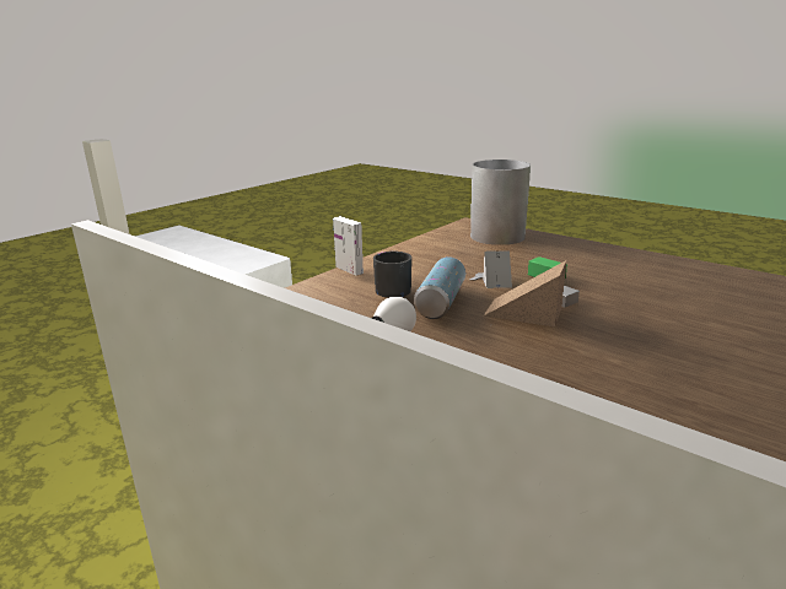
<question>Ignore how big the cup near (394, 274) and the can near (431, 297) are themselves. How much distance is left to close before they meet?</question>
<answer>1 inch</answer>
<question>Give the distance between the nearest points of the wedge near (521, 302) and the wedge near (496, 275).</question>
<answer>2 inches</answer>
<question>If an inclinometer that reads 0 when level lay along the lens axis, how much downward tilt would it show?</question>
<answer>23 deg</answer>
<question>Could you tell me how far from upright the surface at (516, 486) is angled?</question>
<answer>0 deg</answer>
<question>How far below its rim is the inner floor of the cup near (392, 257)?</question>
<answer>2 inches</answer>
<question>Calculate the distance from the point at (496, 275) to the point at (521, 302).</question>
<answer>6 inches</answer>
